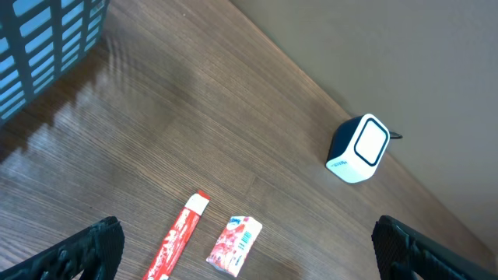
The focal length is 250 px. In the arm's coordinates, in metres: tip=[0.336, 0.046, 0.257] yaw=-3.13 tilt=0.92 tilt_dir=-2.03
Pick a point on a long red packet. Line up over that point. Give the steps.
Long red packet: at (177, 237)
Going straight down, the gripper lands at: (137, 226)
Offset right in the picture ≈ 0.050 m
Offset up in the picture ≈ -0.014 m
Picture right, in the arm's axes = (cos(yaw), sin(yaw)) = (cos(-3.13), sin(-3.13)) = (-1.000, -0.012)
Picture up, in the arm's axes = (-sin(yaw), cos(yaw)) = (0.012, -1.000)
Move = offset right × picture right + offset up × picture up = 0.050 × (-1.000, -0.012) + (-0.014) × (0.012, -1.000) = (-0.050, 0.013) m
Target = tip + move = (0.336, 0.046) + (-0.050, 0.013) = (0.286, 0.059) m
Length of the move = √((-0.050)² + 0.013²) = 0.052 m
Lined up already (within 0.02 m)? 0.052 ≥ 0.02, so no
